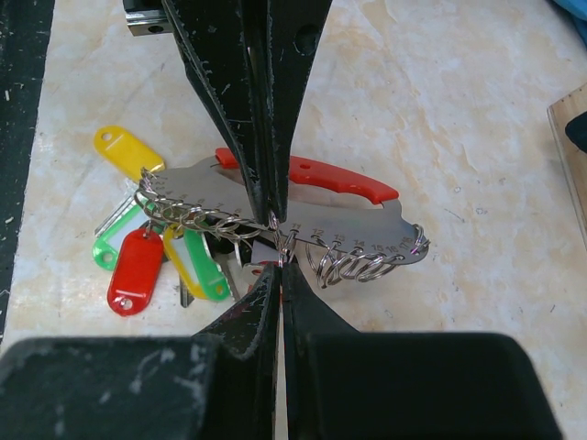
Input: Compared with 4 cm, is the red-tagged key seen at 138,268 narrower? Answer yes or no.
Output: Yes.
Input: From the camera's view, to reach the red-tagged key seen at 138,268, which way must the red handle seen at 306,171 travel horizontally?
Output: Left.
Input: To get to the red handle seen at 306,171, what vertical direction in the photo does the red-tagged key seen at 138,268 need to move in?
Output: Up.
